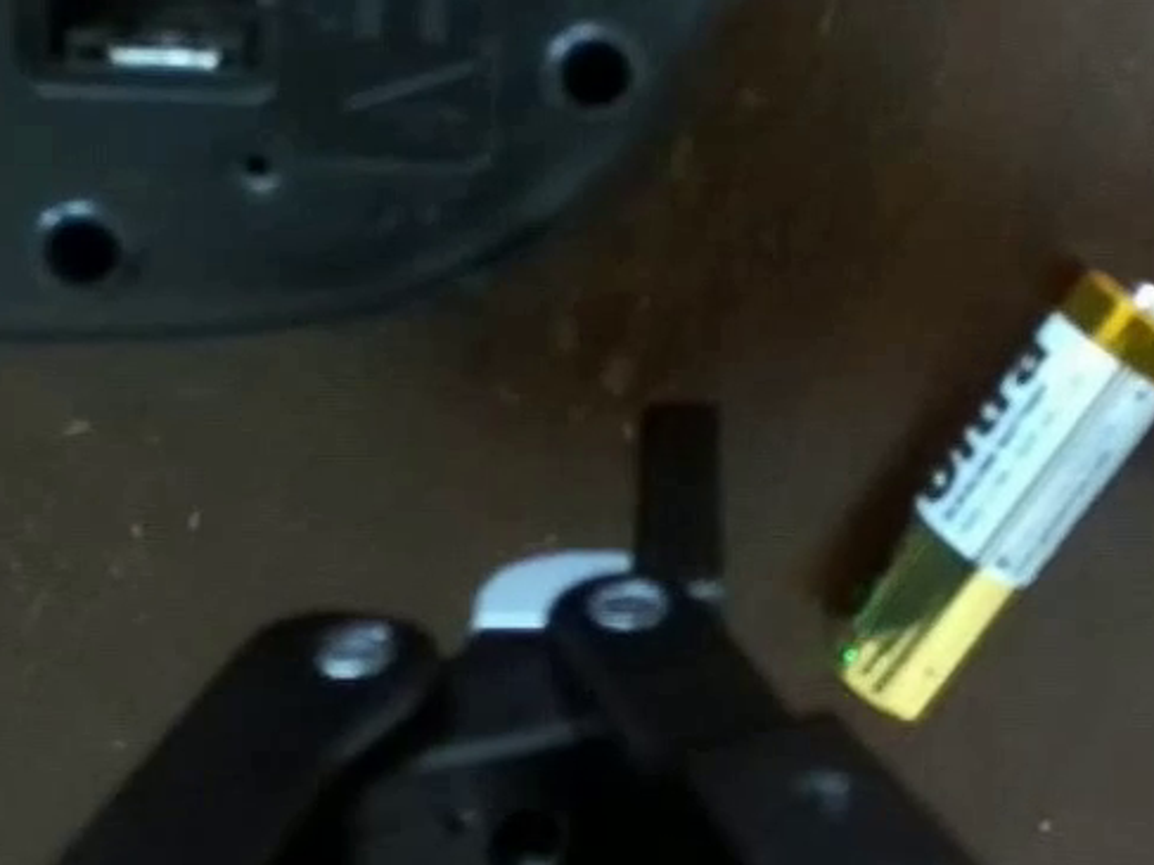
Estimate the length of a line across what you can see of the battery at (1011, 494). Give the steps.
Real size ≈ 1.4 cm
Edge pixels: (953, 450), (1065, 534)
Apparent size = √((1065 − 953)² + (534 − 450)²) = 140 px
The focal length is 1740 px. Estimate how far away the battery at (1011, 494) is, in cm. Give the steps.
Distance = focal length × real size ÷ apparent size = 1740 × 1.4 ÷ 140 = 17.4 cm
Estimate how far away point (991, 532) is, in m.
0.17
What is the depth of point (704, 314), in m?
0.18
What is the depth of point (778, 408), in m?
0.18
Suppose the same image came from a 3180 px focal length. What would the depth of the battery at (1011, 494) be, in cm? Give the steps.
Distance = focal length × real size ÷ apparent size = 3180 × 1.4 ÷ 140 = 31.8 cm
